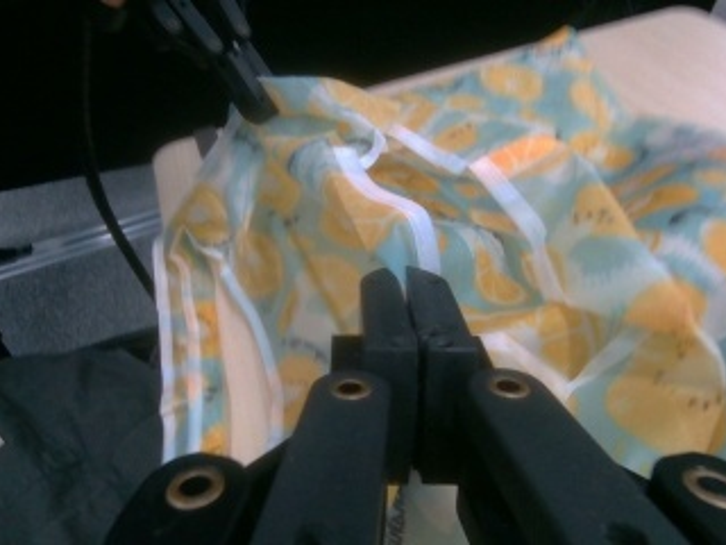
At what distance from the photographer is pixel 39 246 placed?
1.262 meters

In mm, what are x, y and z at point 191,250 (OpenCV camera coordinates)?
(-114, -14, 325)

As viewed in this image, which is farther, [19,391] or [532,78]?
[532,78]

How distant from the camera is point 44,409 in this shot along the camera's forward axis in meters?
0.344

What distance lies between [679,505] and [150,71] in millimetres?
1169

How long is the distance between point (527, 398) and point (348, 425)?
0.083 feet

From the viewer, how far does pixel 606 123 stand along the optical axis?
1.337ft

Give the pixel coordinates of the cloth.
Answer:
(575, 239)

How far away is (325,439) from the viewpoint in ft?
0.197

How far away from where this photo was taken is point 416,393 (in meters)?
0.080

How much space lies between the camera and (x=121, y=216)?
1.313 meters

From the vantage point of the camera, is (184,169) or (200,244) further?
(184,169)

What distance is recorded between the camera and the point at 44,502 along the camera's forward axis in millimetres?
288

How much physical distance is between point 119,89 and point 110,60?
6.3 cm

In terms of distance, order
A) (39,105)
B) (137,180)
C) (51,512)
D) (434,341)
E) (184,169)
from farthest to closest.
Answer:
1. (137,180)
2. (39,105)
3. (184,169)
4. (51,512)
5. (434,341)

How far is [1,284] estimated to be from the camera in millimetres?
1184

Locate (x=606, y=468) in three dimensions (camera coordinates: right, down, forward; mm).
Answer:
(27, 22, 55)

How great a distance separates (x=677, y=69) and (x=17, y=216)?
1532 mm
